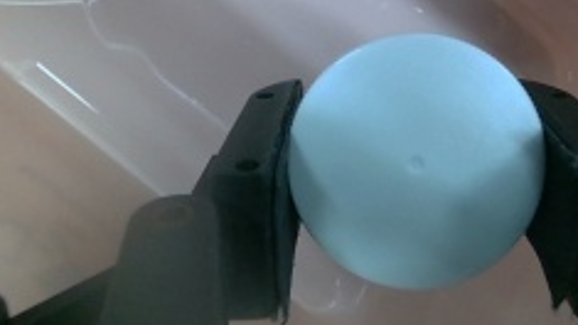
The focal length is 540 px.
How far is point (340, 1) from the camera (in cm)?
20.1
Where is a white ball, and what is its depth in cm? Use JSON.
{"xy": [416, 153], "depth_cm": 8.4}
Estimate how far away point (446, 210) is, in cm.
8.4
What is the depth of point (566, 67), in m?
0.20
